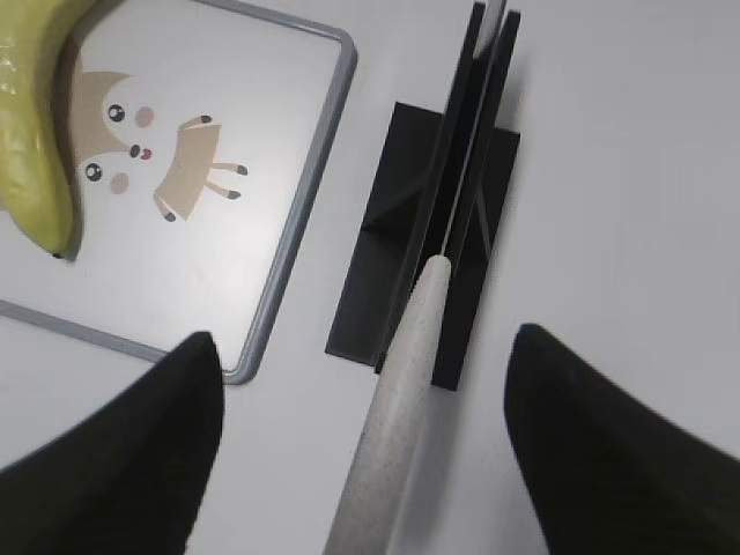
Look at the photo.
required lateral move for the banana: left
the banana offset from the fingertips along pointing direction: 25.8cm
